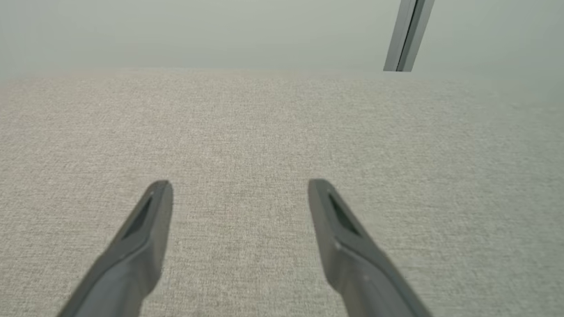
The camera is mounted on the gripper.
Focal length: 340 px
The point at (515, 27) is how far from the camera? 28.4 in
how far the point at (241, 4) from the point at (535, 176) 21.7 in
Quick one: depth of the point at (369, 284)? 2.8 in
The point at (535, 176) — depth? 10.5 in
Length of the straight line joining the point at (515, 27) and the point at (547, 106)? 17.7 in
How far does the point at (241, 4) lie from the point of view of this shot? 25.4 in
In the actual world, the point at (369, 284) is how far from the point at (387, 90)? 13.6 in
